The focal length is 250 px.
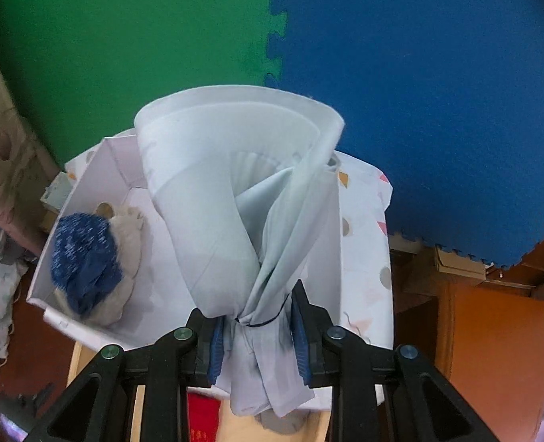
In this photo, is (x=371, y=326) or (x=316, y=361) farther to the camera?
(x=371, y=326)

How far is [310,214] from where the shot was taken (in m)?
0.077

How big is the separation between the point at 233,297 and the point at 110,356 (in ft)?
0.159

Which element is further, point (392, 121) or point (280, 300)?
point (392, 121)

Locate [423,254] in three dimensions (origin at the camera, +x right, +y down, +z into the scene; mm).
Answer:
(545, 113, 745)

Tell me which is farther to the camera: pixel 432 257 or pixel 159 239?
pixel 432 257

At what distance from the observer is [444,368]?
0.236m

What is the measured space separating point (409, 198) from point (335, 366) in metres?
0.566

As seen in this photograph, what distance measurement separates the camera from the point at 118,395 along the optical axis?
0.149ft

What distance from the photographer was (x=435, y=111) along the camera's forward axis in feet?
1.131

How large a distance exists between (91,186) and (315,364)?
324mm

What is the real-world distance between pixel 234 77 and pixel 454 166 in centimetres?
49.3

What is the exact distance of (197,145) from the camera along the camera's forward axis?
0.277 feet

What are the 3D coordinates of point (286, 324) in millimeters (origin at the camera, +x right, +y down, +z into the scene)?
(7, 44, 96)

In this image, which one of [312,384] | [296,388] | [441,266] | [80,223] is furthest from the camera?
[441,266]

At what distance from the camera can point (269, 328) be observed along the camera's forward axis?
0.294ft

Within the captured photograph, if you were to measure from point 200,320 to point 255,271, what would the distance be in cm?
2.9

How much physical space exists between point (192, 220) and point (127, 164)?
0.301 metres

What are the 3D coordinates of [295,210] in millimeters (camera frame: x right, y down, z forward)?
(8, -3, 79)

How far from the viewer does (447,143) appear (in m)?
0.389

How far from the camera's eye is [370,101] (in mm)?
362

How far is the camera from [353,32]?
276 mm

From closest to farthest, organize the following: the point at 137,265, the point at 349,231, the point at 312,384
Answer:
the point at 312,384, the point at 137,265, the point at 349,231
